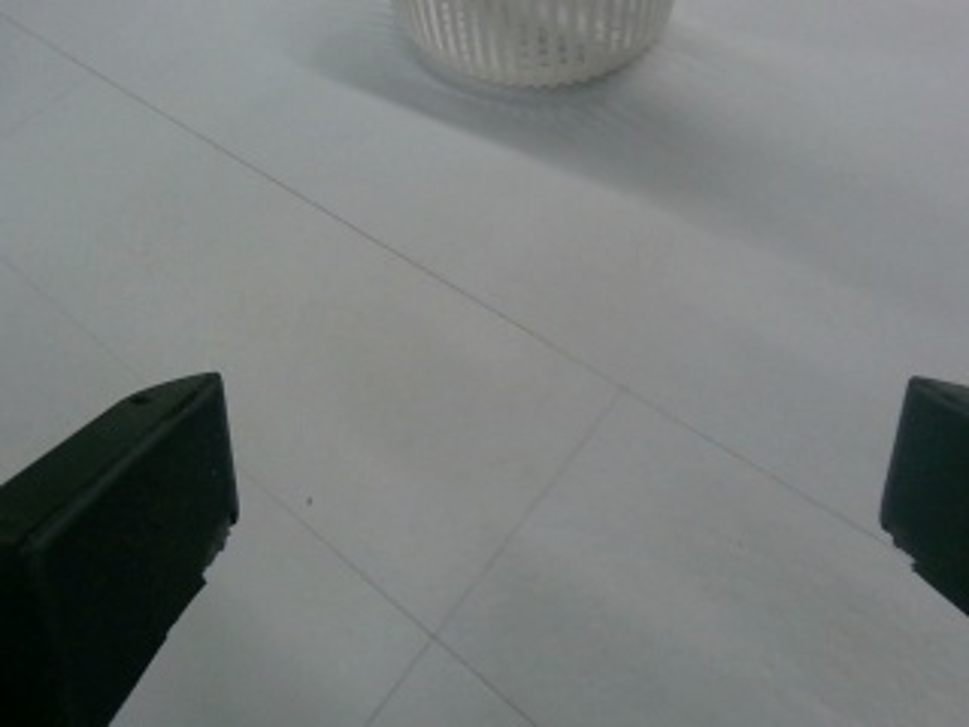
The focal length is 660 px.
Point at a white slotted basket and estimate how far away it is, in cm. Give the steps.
Pixel: (513, 40)
Edges: (419, 42), (652, 42)
Size in the image = 652 − 419 = 233 px
Real size ≈ 9.7 cm
Distance from the camera = focal length × real size ÷ size in the image = 660 × 9.7 ÷ 233 = 27.5 cm
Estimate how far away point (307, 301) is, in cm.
23.9
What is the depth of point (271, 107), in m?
0.29
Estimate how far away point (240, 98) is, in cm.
30.0
